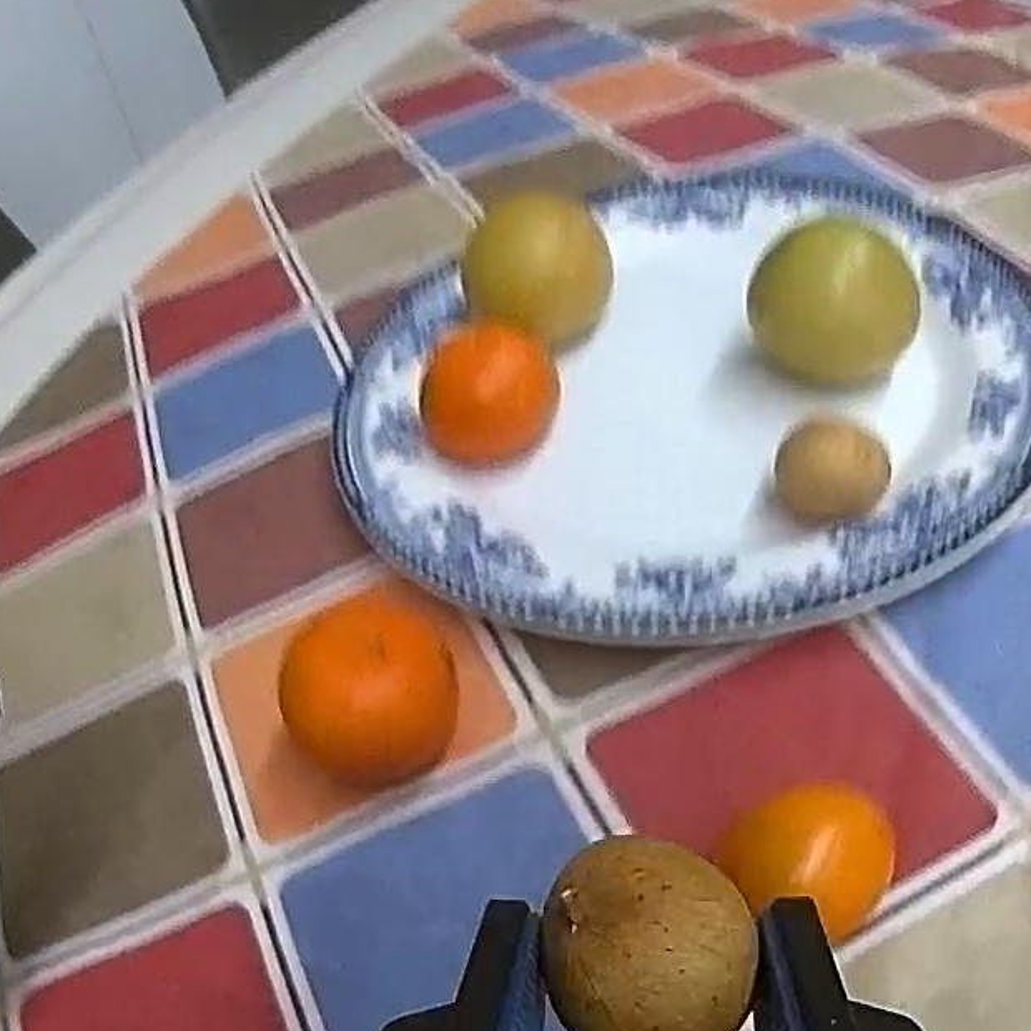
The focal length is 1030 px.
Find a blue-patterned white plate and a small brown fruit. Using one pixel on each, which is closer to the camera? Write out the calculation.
Blue-patterned white plate: pixel (636, 526), depth ≈ 26.4 cm
Small brown fruit: pixel (646, 932), depth ≈ 10.4 cm
Compare the depths: 10.4 < 26.4
Closer to the camera: small brown fruit
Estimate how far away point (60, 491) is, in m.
0.320
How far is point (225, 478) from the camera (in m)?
0.308
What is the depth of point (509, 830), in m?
0.219
